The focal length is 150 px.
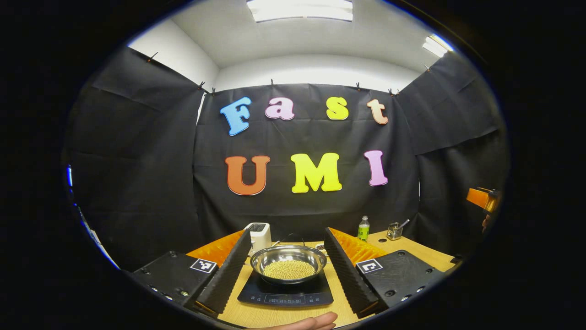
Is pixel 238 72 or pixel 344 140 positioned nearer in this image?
pixel 344 140

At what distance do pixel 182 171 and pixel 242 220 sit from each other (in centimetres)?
57.1

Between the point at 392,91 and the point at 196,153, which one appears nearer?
the point at 196,153

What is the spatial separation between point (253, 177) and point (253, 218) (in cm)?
32.2

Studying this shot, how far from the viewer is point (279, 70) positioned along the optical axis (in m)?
1.567

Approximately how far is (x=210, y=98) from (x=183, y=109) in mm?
335

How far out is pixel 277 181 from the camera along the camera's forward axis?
98.3cm

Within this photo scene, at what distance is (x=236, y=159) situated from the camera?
3.254 feet

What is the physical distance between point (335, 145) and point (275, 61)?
71.66 inches

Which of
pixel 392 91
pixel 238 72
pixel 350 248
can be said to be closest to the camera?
pixel 350 248

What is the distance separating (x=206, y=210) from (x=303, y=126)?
3.309 ft

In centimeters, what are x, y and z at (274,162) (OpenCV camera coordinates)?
(-12.0, -4.4, 100.9)

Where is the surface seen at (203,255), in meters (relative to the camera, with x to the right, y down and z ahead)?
(-0.069, 0.078, 0.078)

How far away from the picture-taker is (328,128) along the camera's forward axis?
1055 mm

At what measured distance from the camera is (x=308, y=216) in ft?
3.045

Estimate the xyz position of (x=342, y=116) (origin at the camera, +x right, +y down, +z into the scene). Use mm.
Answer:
(409, -468, 1072)

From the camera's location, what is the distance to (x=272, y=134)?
104.1 cm

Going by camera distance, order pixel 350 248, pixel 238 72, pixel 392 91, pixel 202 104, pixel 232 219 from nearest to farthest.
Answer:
pixel 350 248
pixel 232 219
pixel 202 104
pixel 392 91
pixel 238 72

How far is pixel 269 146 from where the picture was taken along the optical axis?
1027 mm

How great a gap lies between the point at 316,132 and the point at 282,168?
1.291ft

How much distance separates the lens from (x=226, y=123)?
1.046m

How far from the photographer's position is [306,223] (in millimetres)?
916
